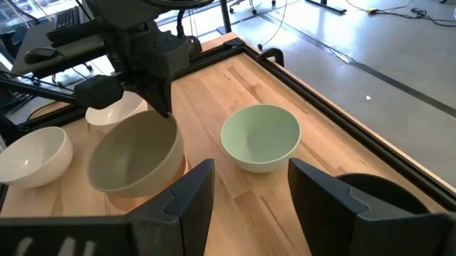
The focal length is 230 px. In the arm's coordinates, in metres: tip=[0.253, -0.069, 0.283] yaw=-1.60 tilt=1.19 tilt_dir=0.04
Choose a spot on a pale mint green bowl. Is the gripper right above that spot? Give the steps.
Pale mint green bowl: pixel (260, 134)
Going straight down, the gripper lands: below the picture
Gap right in the picture ≈ 0.002 m
Gap up in the picture ≈ 0.294 m
Picture right, in the arm's axes = (cos(yaw), sin(yaw)) = (cos(-1.60), sin(-1.60)) = (-0.029, -1.000)
Picture up, in the arm's axes = (-sin(yaw), cos(yaw)) = (1.000, -0.029)
Move = gap right · picture right + gap up · picture up = 0.002 · (-0.029, -1.000) + 0.294 · (1.000, -0.029) = (0.294, -0.011) m
Target = tip + move = (0.253, -0.069) + (0.294, -0.011) = (0.547, -0.080) m
Length of the move = √(0.294² + (-0.011)²) = 0.294 m
Lined up (within 0.02 m)? 0.294 ≥ 0.02, so no
